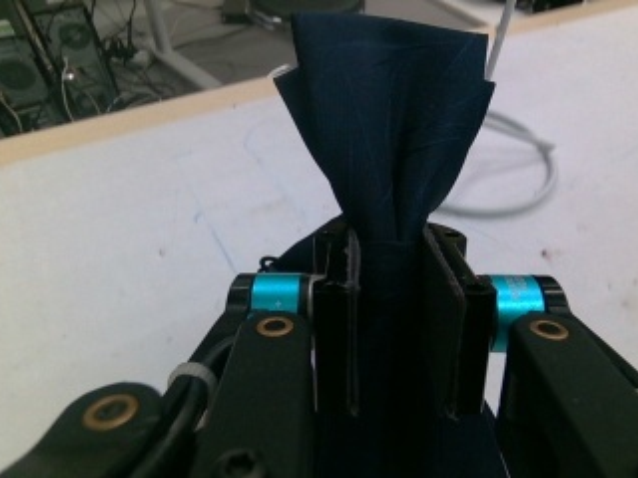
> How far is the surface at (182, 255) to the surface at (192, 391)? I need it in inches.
Approximately 7.7 in
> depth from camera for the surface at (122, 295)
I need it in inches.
Approximately 9.0 in
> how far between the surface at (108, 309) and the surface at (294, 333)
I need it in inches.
Approximately 7.3 in
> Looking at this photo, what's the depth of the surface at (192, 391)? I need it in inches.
Approximately 2.5 in
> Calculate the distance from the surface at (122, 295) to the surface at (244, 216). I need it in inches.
Approximately 3.3 in
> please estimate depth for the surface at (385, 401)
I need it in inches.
Approximately 3.7 in
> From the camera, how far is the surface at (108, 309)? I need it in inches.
Approximately 8.8 in
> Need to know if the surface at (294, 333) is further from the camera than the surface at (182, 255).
No
